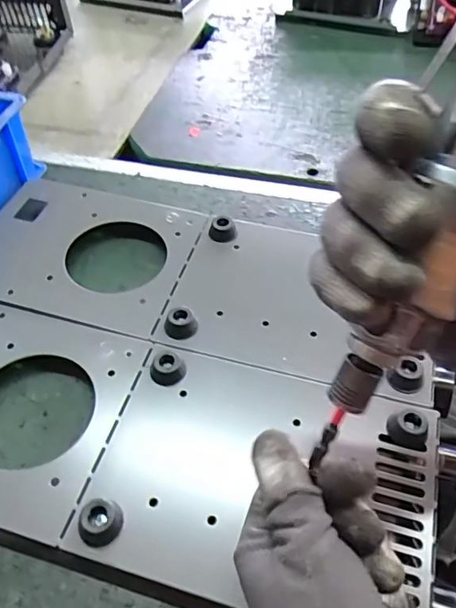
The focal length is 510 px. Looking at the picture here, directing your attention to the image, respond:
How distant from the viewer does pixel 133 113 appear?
613 mm

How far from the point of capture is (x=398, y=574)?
21.9 cm

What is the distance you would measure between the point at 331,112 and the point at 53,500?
50.7 centimetres

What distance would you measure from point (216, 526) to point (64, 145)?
0.46 meters

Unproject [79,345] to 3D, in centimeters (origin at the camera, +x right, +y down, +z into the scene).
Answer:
(-11.1, 3.1, 38.2)

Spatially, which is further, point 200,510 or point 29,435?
point 29,435

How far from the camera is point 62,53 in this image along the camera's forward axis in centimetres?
72.1

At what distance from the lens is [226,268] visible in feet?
1.42

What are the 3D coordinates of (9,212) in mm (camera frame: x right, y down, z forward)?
(-203, -85, 473)

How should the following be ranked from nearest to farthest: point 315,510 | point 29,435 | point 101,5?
point 315,510
point 29,435
point 101,5

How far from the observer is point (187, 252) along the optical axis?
1.455 ft

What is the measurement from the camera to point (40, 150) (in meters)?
0.57

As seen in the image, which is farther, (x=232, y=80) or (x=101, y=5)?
(x=101, y=5)

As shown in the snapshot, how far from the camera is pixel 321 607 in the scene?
0.20 metres

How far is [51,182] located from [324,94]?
34.8 centimetres

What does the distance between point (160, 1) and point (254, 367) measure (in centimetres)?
67.8

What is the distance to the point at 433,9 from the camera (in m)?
0.68

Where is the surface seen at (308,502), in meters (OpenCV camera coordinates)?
(0.035, 0.086, 0.220)

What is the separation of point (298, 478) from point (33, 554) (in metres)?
0.18

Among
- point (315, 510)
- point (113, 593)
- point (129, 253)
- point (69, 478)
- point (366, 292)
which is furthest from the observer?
point (129, 253)

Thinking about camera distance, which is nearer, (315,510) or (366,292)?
(366,292)

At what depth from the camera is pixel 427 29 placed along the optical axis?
2.302 ft

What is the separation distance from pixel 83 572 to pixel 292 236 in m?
0.31
